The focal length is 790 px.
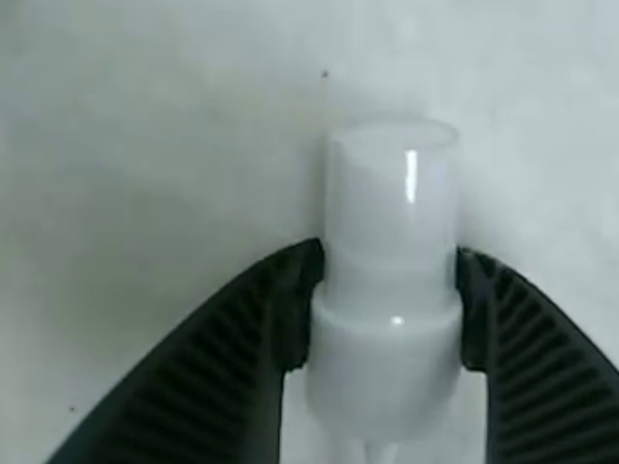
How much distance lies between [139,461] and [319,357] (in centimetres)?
3.6

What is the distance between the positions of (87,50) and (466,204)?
0.200 feet

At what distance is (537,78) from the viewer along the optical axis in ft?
0.364

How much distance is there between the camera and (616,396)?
96 mm

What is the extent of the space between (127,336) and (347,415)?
40mm

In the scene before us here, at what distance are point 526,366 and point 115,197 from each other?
0.069 m

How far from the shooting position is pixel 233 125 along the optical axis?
12.2cm

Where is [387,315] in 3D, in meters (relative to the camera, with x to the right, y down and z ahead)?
(0.012, 0.012, 0.117)

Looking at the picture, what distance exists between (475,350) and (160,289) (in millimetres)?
52

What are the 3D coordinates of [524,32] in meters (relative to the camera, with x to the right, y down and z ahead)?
(0.030, -0.028, 0.109)

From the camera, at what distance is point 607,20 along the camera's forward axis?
0.350 feet

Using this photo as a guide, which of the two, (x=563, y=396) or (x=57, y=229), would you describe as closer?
(x=563, y=396)

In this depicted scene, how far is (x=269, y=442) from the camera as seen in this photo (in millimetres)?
105

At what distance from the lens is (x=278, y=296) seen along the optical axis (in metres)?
0.119

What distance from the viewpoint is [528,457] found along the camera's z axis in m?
0.090

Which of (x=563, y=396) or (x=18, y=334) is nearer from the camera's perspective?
(x=563, y=396)

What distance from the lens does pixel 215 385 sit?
0.105 m

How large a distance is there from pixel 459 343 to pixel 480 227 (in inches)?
0.72

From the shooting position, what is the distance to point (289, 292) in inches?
4.68

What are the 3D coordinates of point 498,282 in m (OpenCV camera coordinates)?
(0.028, 0.008, 0.118)
